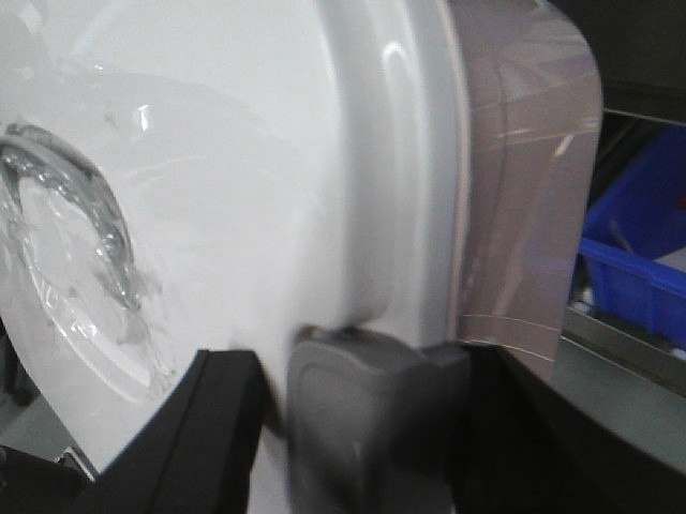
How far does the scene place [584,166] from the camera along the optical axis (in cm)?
12.6

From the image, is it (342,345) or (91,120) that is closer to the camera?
(342,345)

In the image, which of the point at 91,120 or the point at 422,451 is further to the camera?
the point at 91,120

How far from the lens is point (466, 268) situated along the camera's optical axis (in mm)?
100

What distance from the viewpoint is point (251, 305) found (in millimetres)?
113

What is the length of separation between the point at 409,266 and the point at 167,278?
76 mm

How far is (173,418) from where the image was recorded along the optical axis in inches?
3.33

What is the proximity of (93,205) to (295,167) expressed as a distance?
9.5 centimetres

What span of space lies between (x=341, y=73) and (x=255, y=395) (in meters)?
0.061

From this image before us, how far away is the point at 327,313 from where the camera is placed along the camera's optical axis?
0.285 feet

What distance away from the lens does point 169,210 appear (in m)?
0.126

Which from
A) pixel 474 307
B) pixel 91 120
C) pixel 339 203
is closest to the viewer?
pixel 339 203

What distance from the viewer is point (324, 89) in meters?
0.085

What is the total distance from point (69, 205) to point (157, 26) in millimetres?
76

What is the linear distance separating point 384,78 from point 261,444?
3.26 inches

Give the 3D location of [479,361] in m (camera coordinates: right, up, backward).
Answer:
(0.025, -0.022, -0.099)

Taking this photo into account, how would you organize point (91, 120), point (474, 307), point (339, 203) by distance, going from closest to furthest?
point (339, 203) < point (474, 307) < point (91, 120)

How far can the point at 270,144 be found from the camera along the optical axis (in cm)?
8.8

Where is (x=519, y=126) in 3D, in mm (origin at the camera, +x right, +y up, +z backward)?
(34, 22, -103)

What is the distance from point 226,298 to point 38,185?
0.093m

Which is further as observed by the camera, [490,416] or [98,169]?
[98,169]

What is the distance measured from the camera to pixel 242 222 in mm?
99

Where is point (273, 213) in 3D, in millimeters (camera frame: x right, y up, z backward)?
(-11, 4, -88)
